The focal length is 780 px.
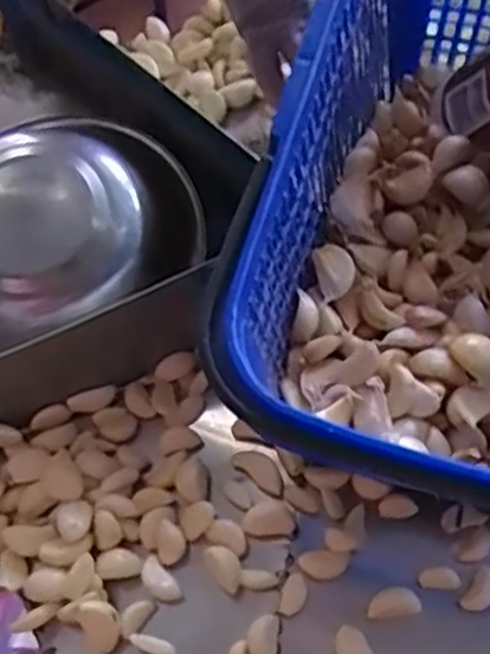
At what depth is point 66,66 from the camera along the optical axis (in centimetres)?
63.7

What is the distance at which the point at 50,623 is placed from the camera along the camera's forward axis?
450mm

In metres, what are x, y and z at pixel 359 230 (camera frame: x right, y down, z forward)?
(0.064, -0.052, 0.437)

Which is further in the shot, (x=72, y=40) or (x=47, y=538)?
(x=72, y=40)

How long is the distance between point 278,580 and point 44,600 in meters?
0.135

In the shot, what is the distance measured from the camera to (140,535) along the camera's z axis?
1.529ft

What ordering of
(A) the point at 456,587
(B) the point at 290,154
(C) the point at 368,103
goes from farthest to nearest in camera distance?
(C) the point at 368,103 → (A) the point at 456,587 → (B) the point at 290,154

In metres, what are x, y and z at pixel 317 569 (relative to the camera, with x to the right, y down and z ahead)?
(0.042, 0.142, 0.441)

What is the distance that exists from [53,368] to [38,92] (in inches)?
10.74

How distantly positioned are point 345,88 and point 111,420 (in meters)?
0.243

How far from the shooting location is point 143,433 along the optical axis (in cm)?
49.9

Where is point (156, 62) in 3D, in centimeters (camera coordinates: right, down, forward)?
(-6.4, -19.6, 63.2)

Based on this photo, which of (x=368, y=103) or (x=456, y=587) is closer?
(x=456, y=587)

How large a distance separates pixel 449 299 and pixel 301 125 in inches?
5.26

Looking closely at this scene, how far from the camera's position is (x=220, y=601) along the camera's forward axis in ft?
1.463

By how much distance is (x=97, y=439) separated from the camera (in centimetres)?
50.1

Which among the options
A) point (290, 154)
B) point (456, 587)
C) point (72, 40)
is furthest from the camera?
point (72, 40)

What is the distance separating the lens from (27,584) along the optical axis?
451mm

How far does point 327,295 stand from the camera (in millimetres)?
428

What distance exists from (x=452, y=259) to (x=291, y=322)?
10.2 centimetres

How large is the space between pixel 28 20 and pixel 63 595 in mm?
450

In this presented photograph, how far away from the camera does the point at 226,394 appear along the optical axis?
328 mm
